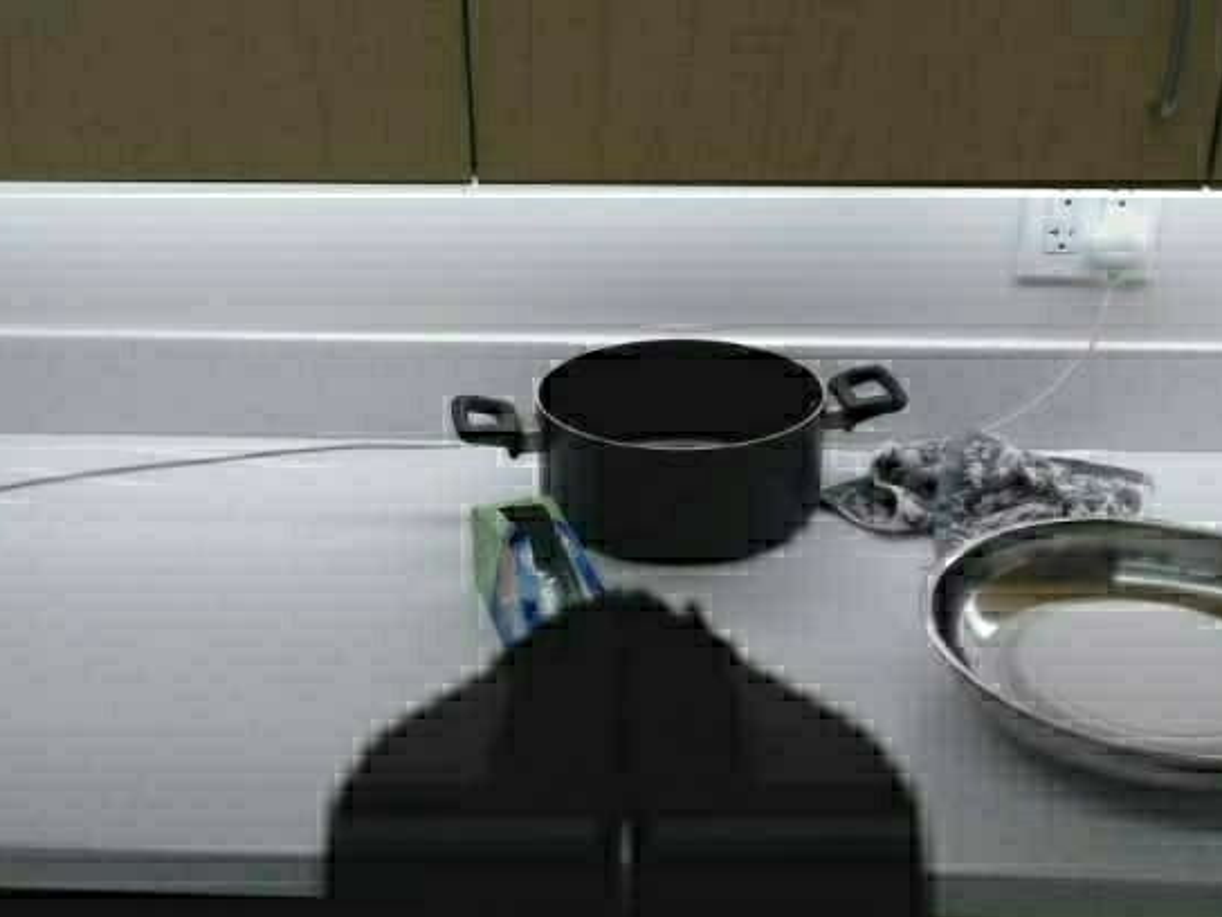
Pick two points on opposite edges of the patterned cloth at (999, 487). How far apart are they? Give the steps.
Real size ≈ 26.1 cm
Opposite edges: (830, 507), (1141, 472)
Apparent size = sqrt((1141 - 830)^2 + (507 - 472)^2) = 313 px
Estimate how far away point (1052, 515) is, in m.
1.08
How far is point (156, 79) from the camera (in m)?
0.84
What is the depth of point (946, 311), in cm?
121.6
